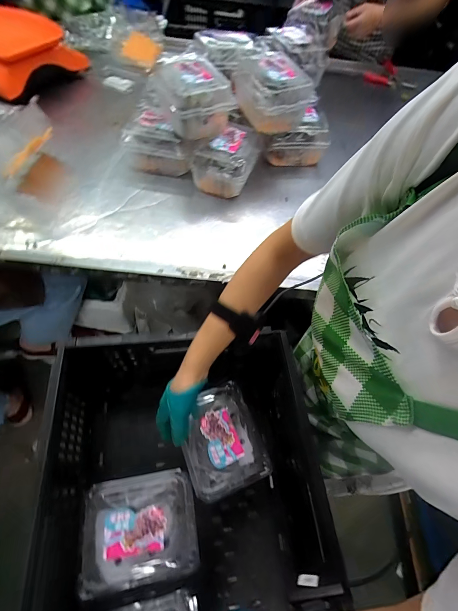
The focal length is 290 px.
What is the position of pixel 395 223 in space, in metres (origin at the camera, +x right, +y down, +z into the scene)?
(0.126, -0.062, 0.223)

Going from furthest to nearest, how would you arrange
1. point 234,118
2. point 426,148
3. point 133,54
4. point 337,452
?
point 133,54 → point 234,118 → point 337,452 → point 426,148

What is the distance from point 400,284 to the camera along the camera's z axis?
217mm

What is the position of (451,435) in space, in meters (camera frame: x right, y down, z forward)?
(0.139, 0.082, 0.186)

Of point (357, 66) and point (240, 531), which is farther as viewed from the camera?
point (357, 66)

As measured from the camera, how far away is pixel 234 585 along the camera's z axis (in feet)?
1.751

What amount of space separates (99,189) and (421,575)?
4.903ft

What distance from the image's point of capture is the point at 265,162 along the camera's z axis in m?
0.813

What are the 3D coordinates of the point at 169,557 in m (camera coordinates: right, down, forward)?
(-0.105, 0.448, 0.526)

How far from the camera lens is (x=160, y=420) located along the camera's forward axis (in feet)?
1.497

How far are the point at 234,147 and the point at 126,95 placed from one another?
63.1 cm

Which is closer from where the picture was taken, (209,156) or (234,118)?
(209,156)

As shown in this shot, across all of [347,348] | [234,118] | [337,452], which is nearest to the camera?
[347,348]

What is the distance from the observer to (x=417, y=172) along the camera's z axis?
0.212 metres

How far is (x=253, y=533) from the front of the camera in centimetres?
57.1

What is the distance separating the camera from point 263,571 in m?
0.548

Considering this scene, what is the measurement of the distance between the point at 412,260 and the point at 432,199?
0.042m

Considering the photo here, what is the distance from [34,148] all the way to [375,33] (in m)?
1.341

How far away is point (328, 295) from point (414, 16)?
1.567 metres

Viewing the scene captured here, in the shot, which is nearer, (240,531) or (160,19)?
(240,531)

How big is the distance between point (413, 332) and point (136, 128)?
755mm

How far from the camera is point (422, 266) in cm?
20.1

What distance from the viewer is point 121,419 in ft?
2.171
